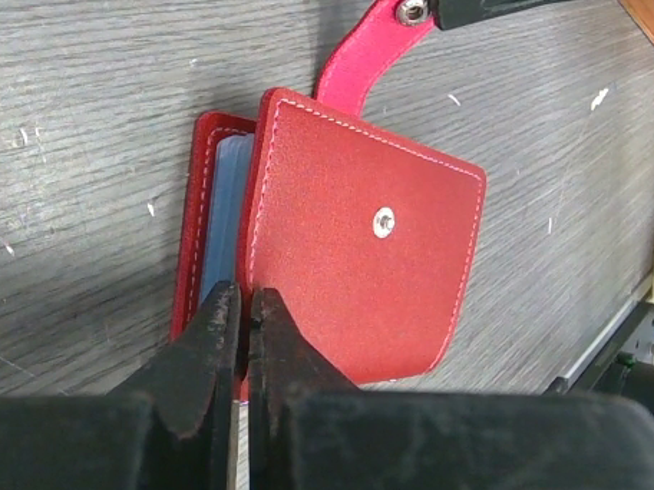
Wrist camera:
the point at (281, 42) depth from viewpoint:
16.7 cm
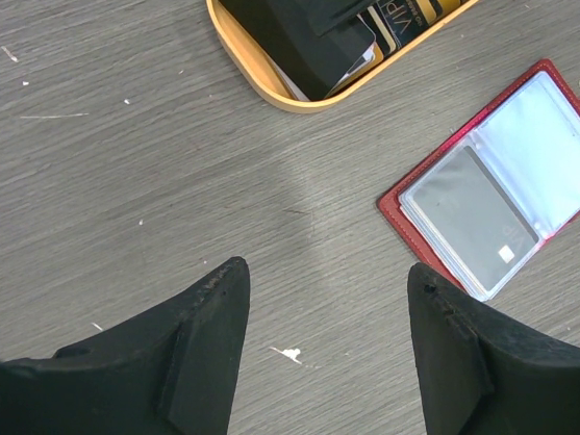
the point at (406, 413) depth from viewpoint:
31.1 cm
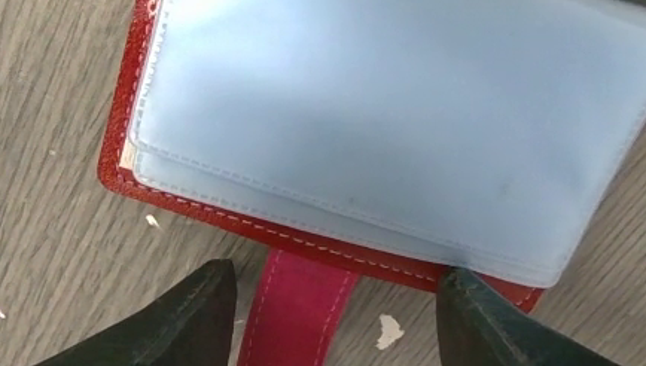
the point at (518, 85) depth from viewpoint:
12.0 cm
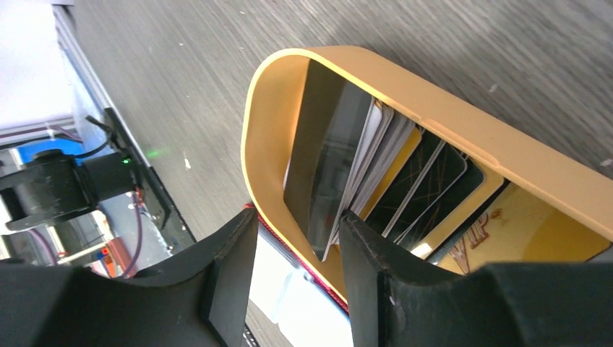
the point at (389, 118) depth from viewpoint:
12.6 cm
